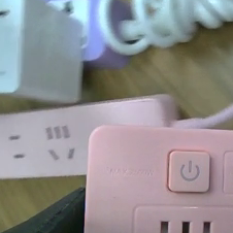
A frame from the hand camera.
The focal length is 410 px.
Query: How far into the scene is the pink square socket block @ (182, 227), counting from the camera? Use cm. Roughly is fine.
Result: ~12 cm
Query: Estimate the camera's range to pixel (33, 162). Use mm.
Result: ~283 mm
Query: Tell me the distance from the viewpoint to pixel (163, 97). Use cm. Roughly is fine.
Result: ~25 cm
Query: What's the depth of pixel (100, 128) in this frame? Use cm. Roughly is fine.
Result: ~12 cm
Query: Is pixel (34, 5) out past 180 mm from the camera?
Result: yes
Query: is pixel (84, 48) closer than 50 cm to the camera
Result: yes
